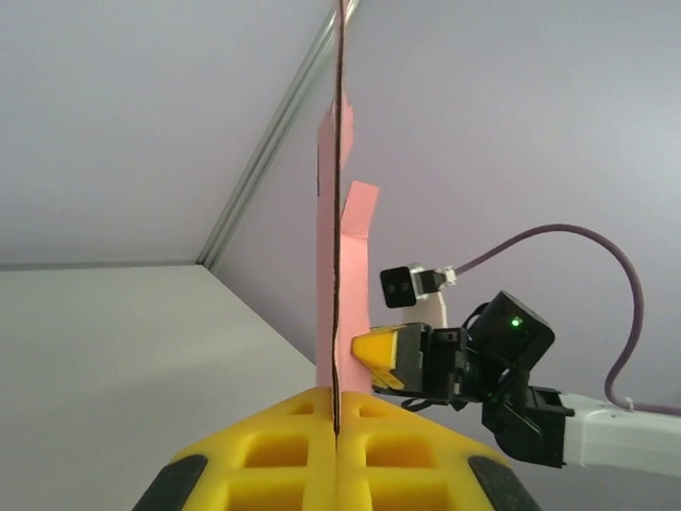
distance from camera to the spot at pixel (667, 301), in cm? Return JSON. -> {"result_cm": 62.6}
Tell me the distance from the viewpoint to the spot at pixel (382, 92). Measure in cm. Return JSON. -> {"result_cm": 82.2}
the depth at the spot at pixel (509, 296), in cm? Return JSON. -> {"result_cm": 41.9}
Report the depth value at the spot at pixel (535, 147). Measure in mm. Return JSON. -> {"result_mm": 699}
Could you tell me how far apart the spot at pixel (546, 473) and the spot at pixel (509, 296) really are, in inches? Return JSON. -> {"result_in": 19.2}
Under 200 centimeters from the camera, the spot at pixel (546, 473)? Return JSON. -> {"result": true}
